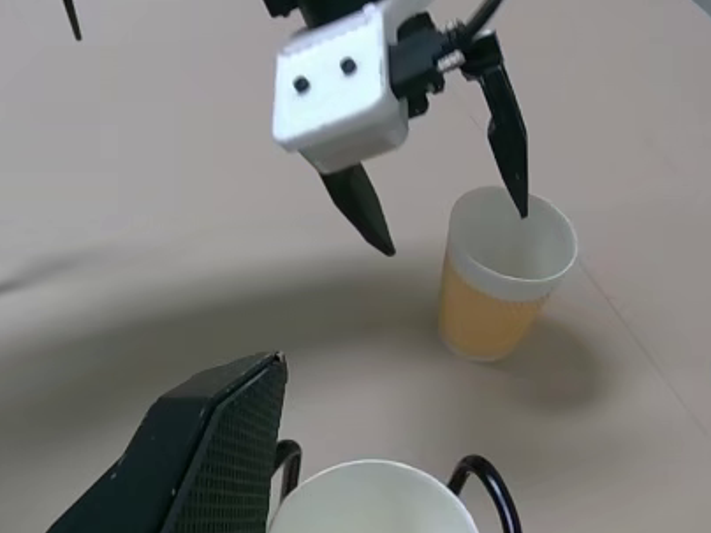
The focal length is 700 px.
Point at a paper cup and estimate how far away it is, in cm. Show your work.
Position in the image: (476, 312)
Edges: (443, 268), (556, 283)
Span in the image = sqrt((556 - 443)^2 + (283 - 268)^2) = 114 px
Physical span: about 6.2 cm
Distance from the camera = focal length * physical span / span in the image = 700 * 6.2 / 114 = 38.1 cm
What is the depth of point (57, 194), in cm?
44.2
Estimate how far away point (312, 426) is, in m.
0.37
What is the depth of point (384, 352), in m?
0.41
